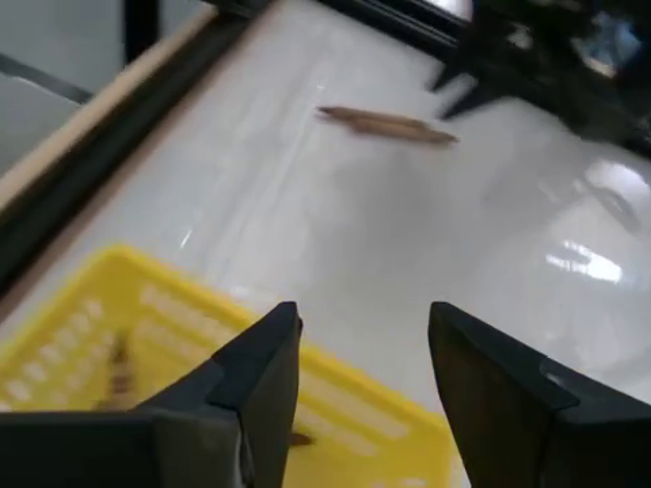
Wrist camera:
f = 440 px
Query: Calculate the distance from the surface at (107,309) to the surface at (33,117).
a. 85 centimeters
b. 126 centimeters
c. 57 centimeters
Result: b.
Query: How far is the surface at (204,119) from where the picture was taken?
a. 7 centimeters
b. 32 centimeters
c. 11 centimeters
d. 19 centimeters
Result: b.
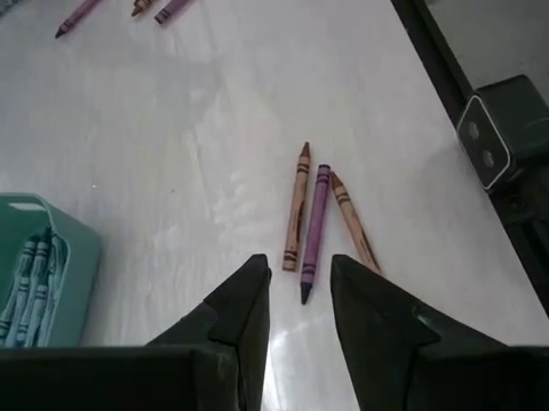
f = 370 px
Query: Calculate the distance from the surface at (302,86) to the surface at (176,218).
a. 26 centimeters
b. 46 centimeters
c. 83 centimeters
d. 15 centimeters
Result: d.
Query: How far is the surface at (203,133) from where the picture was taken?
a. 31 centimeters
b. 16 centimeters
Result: a.
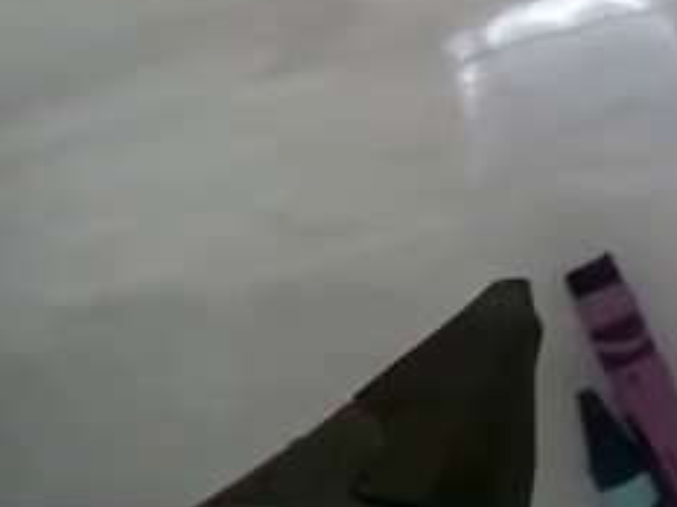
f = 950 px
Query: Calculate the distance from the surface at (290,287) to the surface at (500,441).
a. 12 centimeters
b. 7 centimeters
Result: b.
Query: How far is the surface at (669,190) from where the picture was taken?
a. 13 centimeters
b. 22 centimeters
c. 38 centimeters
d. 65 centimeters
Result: a.
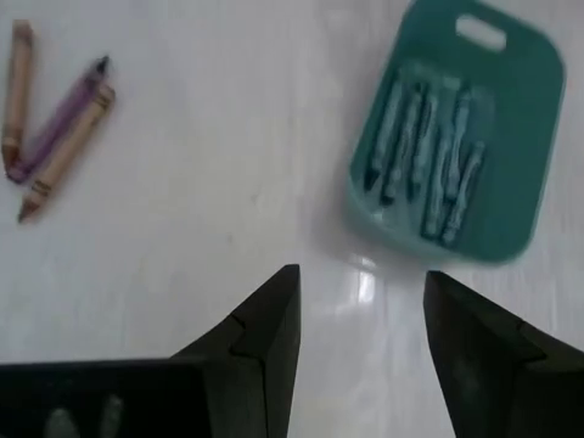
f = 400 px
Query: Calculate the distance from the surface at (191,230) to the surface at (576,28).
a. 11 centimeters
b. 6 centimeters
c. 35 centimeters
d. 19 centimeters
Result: c.
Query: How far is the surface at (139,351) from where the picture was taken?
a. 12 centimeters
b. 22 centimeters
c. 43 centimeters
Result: b.
